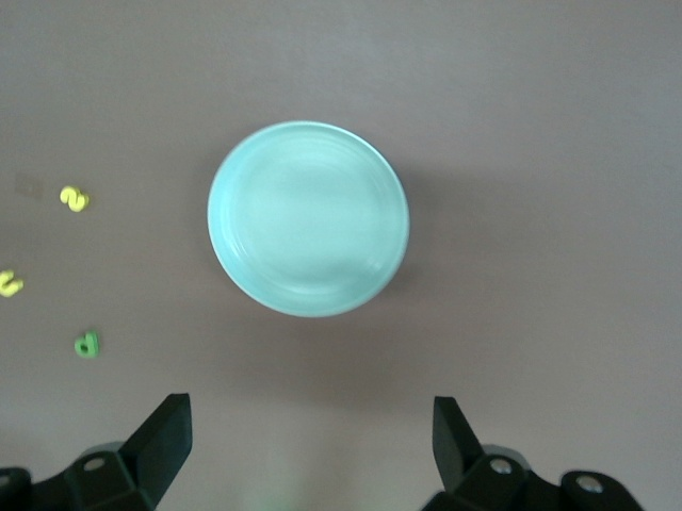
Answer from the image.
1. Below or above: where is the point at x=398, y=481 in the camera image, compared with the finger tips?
below
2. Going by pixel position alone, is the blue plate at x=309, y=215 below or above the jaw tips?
above
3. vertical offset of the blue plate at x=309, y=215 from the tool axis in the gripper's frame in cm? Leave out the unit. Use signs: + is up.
7.2
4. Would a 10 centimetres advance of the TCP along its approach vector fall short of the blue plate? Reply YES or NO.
YES
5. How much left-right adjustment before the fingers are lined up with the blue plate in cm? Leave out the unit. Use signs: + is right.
-2.2
